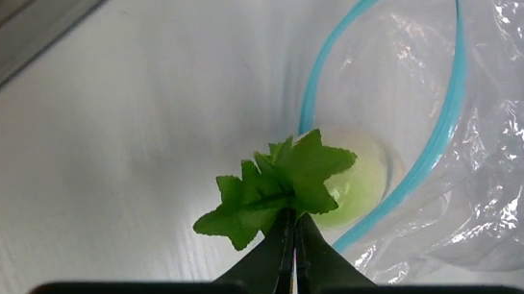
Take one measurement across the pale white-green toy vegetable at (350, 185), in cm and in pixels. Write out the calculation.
Physical size ≈ 6.9 cm
Edge pixels: (347, 225), (356, 132)
Size in pixels = √((356 - 347)² + (225 - 132)²) = 93 px
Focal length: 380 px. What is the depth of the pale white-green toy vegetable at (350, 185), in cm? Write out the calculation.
Distance = focal length × physical size / size in pixels = 380 × 6.9 / 93 = 28.2 cm
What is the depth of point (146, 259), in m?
0.214
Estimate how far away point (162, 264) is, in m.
0.218
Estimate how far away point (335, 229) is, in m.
0.270
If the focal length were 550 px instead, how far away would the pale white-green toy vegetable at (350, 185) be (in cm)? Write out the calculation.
Distance = focal length × physical size / size in pixels = 550 × 6.9 / 93 = 40.8 cm
